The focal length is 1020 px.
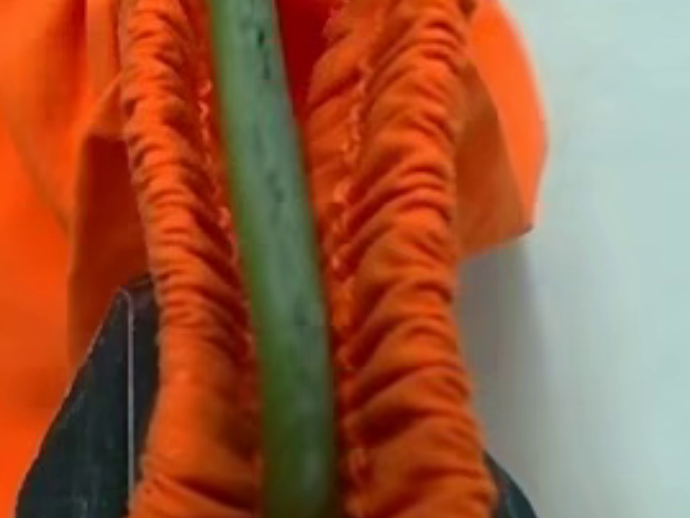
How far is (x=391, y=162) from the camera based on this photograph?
6.4 centimetres

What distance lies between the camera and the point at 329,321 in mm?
62

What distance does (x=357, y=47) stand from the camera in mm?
68

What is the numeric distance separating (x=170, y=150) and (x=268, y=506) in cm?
2.3

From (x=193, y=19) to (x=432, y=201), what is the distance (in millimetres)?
20

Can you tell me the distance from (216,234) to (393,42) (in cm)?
1.7

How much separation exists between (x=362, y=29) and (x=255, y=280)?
0.75 inches

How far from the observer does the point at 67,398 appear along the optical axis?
0.065 metres

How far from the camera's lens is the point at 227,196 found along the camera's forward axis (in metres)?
0.064

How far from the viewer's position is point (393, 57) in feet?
0.216

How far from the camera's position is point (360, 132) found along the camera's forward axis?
0.066 m

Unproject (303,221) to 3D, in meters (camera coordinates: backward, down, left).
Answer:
(-0.062, -0.002, 0.003)

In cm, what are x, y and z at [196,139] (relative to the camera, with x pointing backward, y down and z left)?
(-6.6, -0.8, 1.0)

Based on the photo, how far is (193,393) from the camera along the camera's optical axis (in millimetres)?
61

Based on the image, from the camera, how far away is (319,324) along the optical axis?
61 millimetres

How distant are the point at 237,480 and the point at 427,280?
0.017 meters

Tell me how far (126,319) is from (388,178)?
0.064 ft

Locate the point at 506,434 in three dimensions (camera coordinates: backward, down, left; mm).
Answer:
(-188, 31, -28)
